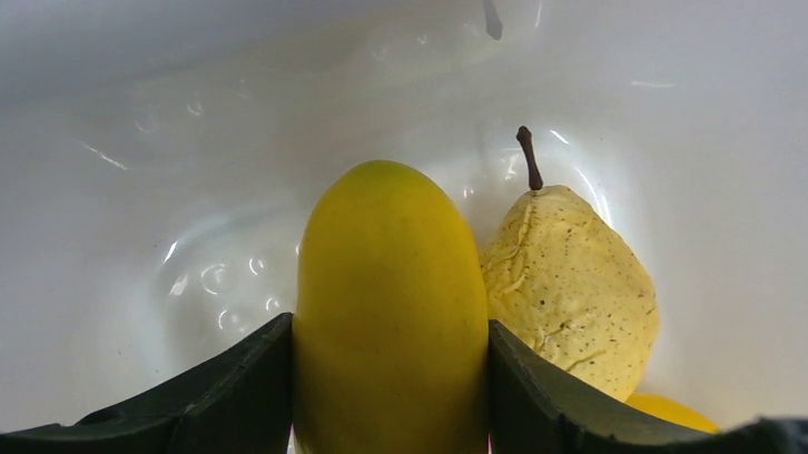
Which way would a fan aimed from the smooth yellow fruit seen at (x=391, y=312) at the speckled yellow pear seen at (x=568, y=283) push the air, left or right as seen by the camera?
right
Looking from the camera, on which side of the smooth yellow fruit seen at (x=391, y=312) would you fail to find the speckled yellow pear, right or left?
left
